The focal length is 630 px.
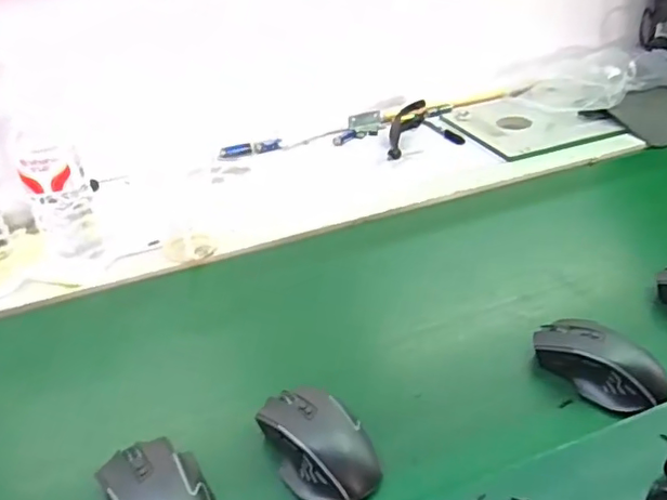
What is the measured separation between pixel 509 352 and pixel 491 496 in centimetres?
17.1

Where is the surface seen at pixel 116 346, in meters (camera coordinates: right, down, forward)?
(-0.255, 0.114, 0.738)

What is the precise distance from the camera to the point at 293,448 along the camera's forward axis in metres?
0.482

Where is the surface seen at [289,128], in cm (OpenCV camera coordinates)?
(-7.3, -20.2, 103.7)

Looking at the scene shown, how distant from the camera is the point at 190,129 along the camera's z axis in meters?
1.022

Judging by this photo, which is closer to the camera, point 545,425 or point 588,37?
point 545,425

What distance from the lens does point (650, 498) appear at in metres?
0.433

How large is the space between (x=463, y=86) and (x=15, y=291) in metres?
0.777

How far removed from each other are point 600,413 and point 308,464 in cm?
24.6

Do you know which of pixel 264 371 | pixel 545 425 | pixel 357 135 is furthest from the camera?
pixel 357 135

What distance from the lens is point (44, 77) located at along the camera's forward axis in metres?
0.893

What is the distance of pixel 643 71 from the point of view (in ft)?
3.622

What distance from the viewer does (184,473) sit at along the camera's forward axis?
456 millimetres

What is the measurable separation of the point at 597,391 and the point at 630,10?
872 mm

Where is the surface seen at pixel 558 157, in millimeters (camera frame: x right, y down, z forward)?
(331, -136, 916)

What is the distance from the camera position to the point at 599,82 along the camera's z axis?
106.6 cm

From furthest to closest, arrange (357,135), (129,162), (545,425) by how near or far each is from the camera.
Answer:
(357,135)
(129,162)
(545,425)

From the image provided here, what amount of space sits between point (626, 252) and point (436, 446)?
1.210 ft

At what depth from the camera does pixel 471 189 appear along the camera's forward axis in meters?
0.860

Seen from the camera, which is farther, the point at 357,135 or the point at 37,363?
the point at 357,135

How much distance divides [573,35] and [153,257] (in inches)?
33.14

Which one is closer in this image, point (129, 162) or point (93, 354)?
point (93, 354)

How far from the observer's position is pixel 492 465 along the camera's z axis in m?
0.478
